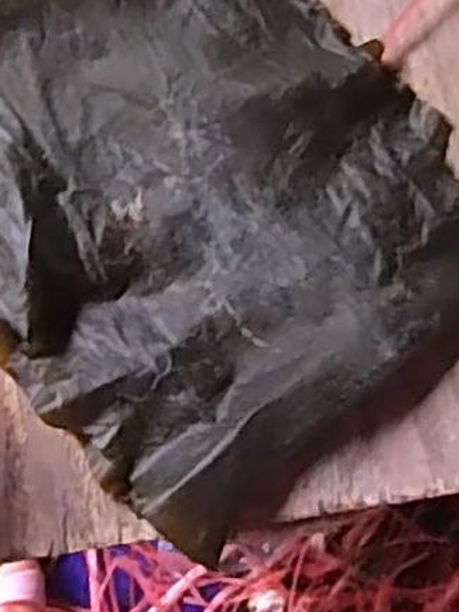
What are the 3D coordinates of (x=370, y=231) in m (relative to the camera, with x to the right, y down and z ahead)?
(0.055, -0.029, 0.346)

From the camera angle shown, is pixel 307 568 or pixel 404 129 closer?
pixel 404 129

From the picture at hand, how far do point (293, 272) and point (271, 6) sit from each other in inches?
4.53

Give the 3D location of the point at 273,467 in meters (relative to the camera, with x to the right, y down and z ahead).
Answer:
(0.016, 0.059, 0.334)

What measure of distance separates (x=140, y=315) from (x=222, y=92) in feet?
0.304

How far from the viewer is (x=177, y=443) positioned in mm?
331

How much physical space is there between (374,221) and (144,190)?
0.090 m

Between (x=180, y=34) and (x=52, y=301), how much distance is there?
0.391ft

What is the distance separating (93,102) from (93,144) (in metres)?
0.018

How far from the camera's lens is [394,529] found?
715mm

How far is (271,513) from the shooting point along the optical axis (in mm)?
339

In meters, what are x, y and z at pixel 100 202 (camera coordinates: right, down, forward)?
(-0.049, -0.040, 0.343)

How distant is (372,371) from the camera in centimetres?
32.7

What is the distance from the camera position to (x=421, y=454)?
344 mm

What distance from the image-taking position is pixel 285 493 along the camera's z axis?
1.115 ft

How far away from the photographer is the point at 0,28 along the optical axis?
0.347 meters

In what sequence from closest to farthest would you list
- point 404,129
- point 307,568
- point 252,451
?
1. point 252,451
2. point 404,129
3. point 307,568

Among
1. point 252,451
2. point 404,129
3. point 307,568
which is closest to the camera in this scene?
point 252,451

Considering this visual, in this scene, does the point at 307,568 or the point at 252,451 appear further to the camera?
the point at 307,568

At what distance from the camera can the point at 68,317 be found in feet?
1.122

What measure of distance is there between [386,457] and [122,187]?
145 mm

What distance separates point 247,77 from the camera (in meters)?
0.349

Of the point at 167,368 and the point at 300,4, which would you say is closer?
the point at 167,368
